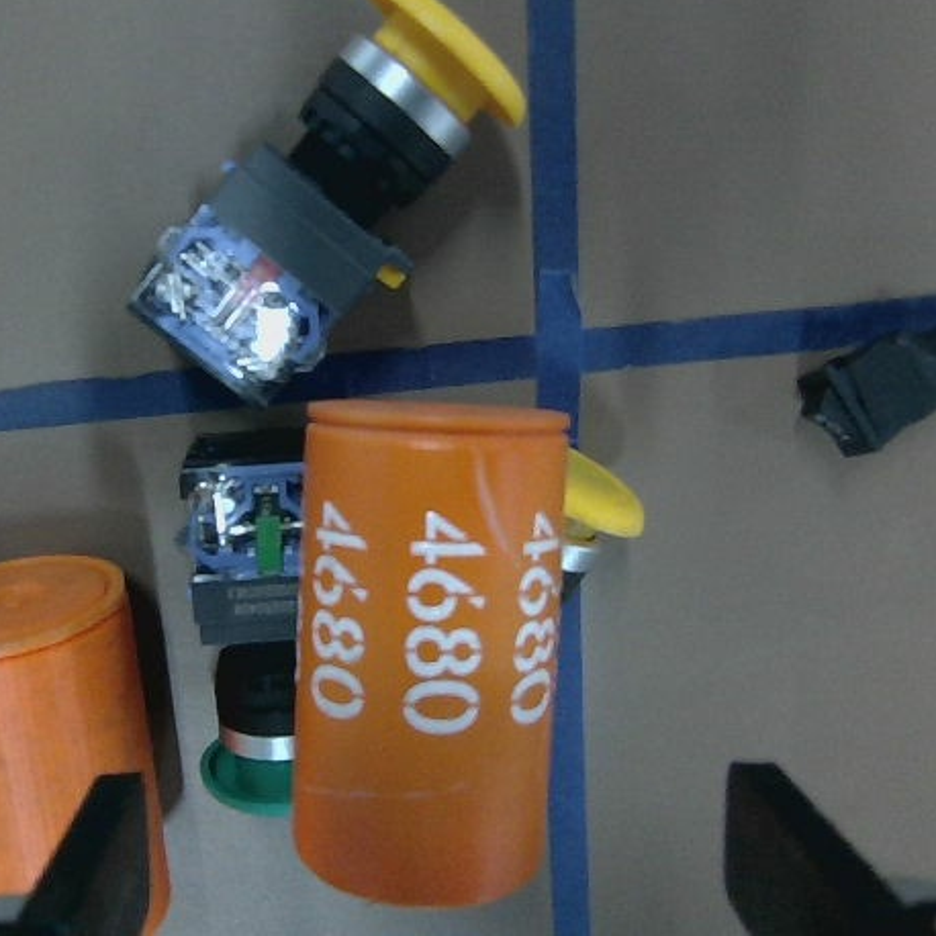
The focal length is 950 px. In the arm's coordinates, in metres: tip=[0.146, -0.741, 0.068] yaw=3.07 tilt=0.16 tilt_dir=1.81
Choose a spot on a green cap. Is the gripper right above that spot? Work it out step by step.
Green cap: pixel (242, 779)
Spot straight below the gripper: (428, 788)
Gap right in the picture ≈ -0.035 m
Gap up in the picture ≈ -0.024 m
Picture right, in the arm's axes = (cos(yaw), sin(yaw)) = (cos(3.07), sin(3.07)) = (-0.997, 0.072)
Picture up, in the arm's axes = (-sin(yaw), cos(yaw)) = (-0.072, -0.997)
Move = gap right * picture right + gap up * picture up = -0.035 * (-0.997, 0.072) + (-0.024) * (-0.072, -0.997) = (0.037, 0.021) m
New position = tip + move = (0.146, -0.741) + (0.037, 0.021) = (0.183, -0.720) m
Distance to move = sqrt(0.037^2 + 0.021^2) = 0.043 m
Lined up (within 0.02 m)? 0.043 >= 0.02, so no
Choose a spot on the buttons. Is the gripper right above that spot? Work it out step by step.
Buttons: pixel (281, 274)
Spot straight below the gripper: (428, 788)
Gap right in the picture ≈ -0.024 m
Gap up in the picture ≈ 0.083 m
Picture right, in the arm's axes = (cos(yaw), sin(yaw)) = (cos(3.07), sin(3.07)) = (-0.997, 0.072)
Picture up, in the arm's axes = (-sin(yaw), cos(yaw)) = (-0.072, -0.997)
Move = gap right * picture right + gap up * picture up = -0.024 * (-0.997, 0.072) + 0.083 * (-0.072, -0.997) = (0.018, -0.084) m
New position = tip + move = (0.146, -0.741) + (0.018, -0.084) = (0.164, -0.825) m
Distance to move = sqrt(0.018^2 + (-0.084)^2) = 0.086 m
Lined up (within 0.02 m)? 0.086 >= 0.02, so no
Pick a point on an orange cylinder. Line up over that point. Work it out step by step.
Orange cylinder: pixel (430, 673)
Spot straight below the gripper: (428, 788)
Gap right in the picture ≈ -0.002 m
Gap up in the picture ≈ 0.028 m
Picture right, in the arm's axes = (cos(yaw), sin(yaw)) = (cos(3.07), sin(3.07)) = (-0.997, 0.072)
Picture up, in the arm's axes = (-sin(yaw), cos(yaw)) = (-0.072, -0.997)
Move = gap right * picture right + gap up * picture up = -0.002 * (-0.997, 0.072) + 0.028 * (-0.072, -0.997) = (0.000, -0.028) m
New position = tip + move = (0.146, -0.741) + (0.000, -0.028) = (0.146, -0.769) m
Distance to move = sqrt(0.000^2 + (-0.028)^2) = 0.028 m
Lined up to begin with (within 0.02 m)? 0.028 >= 0.02, so no
